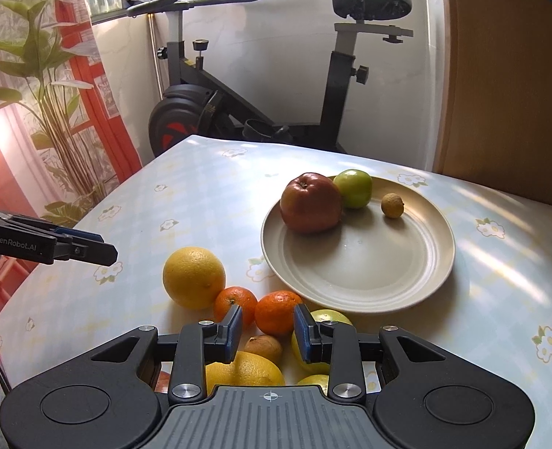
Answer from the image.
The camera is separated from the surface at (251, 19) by 86.9 centimetres.
